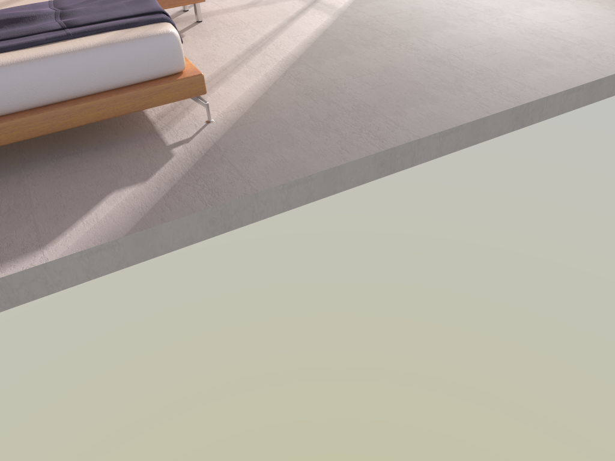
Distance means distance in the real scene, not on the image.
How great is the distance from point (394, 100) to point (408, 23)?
1.52 meters

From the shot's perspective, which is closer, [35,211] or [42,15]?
[35,211]

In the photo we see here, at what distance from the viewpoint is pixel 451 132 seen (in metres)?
3.08

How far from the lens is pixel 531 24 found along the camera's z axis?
14.3ft

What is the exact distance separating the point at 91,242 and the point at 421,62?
263cm

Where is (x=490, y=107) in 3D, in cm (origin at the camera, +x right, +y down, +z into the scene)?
(111, -75, 324)

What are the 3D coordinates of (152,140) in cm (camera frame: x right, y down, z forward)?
(-90, -52, 311)

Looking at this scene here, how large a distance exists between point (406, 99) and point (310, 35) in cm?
142

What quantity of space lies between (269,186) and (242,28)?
251 centimetres

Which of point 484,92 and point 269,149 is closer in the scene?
point 269,149

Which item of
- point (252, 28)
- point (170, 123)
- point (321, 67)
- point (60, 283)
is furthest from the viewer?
point (252, 28)

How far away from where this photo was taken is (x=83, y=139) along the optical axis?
317 cm

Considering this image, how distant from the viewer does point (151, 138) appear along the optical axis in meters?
3.13

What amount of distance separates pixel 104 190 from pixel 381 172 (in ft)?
4.84

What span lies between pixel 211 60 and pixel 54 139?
140 cm

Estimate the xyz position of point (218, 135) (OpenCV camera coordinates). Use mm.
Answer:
(-519, -554, 3122)

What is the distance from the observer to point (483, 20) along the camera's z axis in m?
4.49

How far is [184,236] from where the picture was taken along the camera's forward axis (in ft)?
8.45

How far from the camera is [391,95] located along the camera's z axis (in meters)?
3.44

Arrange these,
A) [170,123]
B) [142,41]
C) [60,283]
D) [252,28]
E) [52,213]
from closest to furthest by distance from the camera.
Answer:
[60,283], [52,213], [142,41], [170,123], [252,28]

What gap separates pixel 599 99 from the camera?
3608 millimetres

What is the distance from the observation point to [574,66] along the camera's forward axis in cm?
366

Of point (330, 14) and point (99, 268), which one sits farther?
point (330, 14)
